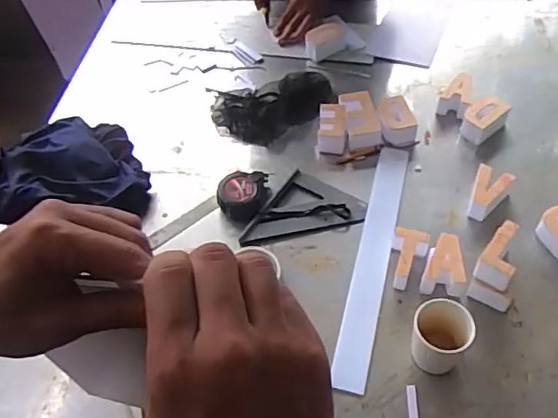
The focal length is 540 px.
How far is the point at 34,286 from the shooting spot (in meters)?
0.271

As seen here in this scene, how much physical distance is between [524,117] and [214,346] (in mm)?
962

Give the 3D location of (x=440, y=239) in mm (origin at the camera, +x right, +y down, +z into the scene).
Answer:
(247, 47, 823)

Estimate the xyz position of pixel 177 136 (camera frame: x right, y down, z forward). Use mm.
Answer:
(-200, -144, 1061)

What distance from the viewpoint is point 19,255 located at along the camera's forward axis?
0.267m

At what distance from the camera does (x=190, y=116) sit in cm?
109.1

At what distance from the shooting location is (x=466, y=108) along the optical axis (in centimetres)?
97.7

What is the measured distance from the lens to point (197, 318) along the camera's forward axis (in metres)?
0.222

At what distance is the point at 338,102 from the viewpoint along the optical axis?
1015mm

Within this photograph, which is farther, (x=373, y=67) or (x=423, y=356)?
(x=373, y=67)

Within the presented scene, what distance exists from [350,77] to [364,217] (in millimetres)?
373

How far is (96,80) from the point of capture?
1.236 meters

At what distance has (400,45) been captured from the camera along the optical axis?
1.162 meters

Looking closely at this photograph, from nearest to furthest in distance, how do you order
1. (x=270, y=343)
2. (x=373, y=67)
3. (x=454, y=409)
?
1. (x=270, y=343)
2. (x=454, y=409)
3. (x=373, y=67)

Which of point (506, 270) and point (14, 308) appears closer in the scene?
point (14, 308)

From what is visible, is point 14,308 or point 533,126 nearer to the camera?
point 14,308

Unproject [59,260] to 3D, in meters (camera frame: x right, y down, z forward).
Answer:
(-0.111, 0.026, 0.271)

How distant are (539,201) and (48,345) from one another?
0.827 meters

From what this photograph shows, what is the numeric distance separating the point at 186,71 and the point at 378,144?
479 mm

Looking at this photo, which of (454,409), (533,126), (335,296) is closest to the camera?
(454,409)

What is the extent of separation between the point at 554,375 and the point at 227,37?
3.109ft

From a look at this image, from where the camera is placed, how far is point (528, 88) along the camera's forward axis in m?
1.059

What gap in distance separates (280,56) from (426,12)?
0.359 m
